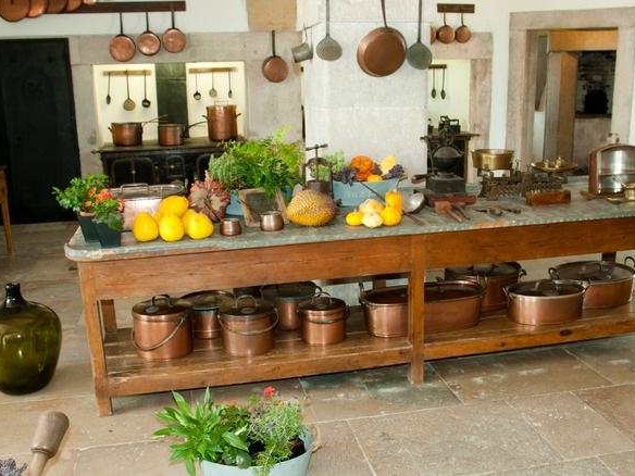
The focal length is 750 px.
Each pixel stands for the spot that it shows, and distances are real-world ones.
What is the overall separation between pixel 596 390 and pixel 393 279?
65.2 inches

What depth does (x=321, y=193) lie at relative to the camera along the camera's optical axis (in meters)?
4.24

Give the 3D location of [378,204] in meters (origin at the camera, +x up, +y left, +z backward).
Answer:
(0.19, -0.34, -4.21)

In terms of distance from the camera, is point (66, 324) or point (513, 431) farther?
point (66, 324)

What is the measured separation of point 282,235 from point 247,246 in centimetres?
20

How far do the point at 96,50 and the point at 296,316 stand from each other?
541 centimetres

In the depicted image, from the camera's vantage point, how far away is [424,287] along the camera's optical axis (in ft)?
15.0

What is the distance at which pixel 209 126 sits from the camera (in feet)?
30.2

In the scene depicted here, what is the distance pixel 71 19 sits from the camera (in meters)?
8.64

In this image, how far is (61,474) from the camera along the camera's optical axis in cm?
358

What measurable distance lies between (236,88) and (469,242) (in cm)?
698

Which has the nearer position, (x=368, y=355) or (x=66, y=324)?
(x=368, y=355)

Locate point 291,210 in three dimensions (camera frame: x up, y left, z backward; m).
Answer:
(0.15, 0.14, -4.16)

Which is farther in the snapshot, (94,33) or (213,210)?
(94,33)

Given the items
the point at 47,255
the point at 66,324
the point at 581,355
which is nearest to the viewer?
the point at 581,355

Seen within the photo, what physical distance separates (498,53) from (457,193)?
5.14 m

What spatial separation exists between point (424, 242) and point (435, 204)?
1.31 feet

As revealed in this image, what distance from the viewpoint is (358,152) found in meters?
5.22

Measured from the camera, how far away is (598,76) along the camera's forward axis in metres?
13.7

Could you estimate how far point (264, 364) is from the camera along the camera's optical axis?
4142 mm

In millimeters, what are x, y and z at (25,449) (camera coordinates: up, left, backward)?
(-1047, 1442, -3817)

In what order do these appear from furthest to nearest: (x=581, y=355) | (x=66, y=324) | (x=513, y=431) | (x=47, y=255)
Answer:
(x=47, y=255)
(x=66, y=324)
(x=581, y=355)
(x=513, y=431)

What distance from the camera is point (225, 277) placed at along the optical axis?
13.2 feet
